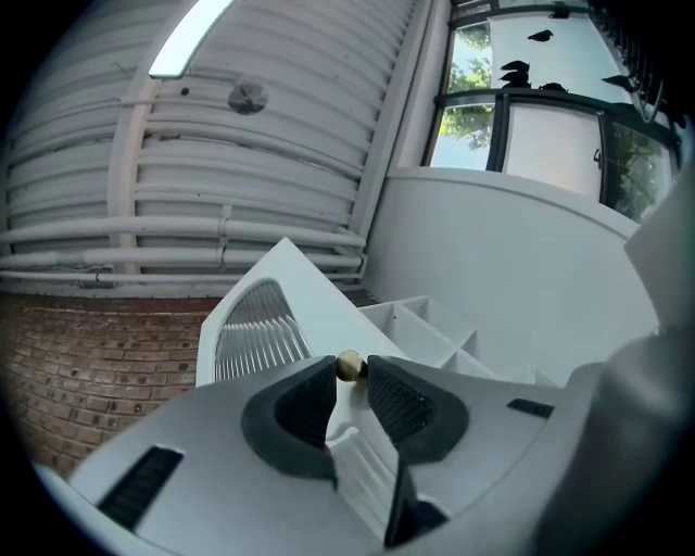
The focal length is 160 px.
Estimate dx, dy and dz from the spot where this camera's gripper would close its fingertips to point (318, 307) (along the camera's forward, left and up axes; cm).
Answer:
(4.2, 3.7, 2.1)

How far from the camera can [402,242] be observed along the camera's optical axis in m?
1.241

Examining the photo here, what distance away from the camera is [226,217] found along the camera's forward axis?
0.729 m

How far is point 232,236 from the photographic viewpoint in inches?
30.22

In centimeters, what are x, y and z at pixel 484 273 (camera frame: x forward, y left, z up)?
(76.2, -74.9, 0.6)

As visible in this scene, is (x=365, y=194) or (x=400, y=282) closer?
(x=400, y=282)

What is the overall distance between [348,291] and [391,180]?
1.067 meters

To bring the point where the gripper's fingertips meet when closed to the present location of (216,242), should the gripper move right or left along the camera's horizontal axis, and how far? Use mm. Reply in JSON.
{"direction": "left", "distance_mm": 767}

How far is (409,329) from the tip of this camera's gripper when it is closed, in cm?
61.5

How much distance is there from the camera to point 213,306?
0.765 meters

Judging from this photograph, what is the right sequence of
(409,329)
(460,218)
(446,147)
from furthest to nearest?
(446,147), (460,218), (409,329)

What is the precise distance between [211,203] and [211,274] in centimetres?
52.3

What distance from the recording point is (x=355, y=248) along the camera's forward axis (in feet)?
4.502

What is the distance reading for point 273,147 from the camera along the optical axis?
95.0 centimetres

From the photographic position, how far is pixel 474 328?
0.660 meters

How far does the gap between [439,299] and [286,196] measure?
134.7 centimetres

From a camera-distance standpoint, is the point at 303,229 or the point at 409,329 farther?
the point at 303,229

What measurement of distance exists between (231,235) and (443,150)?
72.66 inches

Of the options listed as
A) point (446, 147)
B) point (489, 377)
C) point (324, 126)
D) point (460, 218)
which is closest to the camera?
point (489, 377)

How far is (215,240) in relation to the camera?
773 millimetres

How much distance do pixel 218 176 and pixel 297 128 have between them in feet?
2.190

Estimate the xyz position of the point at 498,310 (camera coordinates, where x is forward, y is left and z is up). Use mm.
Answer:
(690, -798, -193)

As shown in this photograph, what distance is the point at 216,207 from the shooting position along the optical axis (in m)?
0.918

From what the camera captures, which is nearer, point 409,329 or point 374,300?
point 409,329

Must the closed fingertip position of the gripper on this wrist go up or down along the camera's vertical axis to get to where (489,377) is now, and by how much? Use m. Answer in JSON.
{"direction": "down", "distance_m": 0.284}

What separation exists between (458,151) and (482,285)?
120.6cm

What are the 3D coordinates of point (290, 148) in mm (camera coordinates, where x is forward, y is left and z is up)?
(1006, 442, 940)
